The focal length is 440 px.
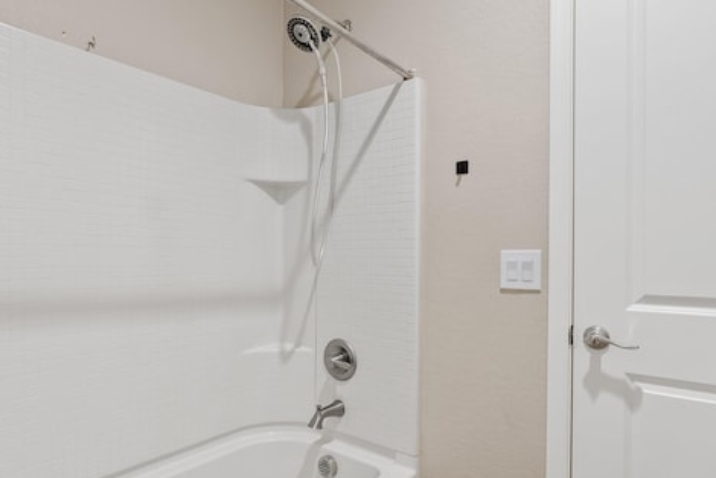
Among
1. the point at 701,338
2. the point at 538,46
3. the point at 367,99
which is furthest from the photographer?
the point at 367,99

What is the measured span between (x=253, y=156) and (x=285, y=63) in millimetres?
552

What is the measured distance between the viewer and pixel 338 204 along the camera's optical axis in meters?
1.77

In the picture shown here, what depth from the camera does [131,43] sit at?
152 cm

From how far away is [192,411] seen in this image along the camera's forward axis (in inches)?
60.5

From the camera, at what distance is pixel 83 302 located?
1.28m

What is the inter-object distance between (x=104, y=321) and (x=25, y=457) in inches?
16.3

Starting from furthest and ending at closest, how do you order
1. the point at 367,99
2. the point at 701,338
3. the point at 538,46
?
1. the point at 367,99
2. the point at 538,46
3. the point at 701,338

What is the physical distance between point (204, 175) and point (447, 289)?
3.20ft

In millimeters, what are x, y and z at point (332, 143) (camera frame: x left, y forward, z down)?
(107, 1831, -381)

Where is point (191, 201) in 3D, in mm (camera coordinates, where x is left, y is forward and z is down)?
(609, 1590, -133)

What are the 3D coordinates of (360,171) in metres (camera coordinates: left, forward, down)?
(0.00, 1.73, -0.25)

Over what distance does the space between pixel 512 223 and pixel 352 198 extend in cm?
60

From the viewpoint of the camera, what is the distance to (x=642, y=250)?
1.24 m

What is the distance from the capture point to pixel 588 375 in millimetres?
1293

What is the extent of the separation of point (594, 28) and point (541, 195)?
47 cm

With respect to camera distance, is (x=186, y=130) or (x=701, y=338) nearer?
(x=701, y=338)

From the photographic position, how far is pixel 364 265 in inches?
66.4

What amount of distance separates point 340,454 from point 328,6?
180 centimetres

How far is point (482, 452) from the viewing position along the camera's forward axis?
144 centimetres

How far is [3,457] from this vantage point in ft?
3.56

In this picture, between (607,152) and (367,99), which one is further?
(367,99)

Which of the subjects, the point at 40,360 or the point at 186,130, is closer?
the point at 40,360
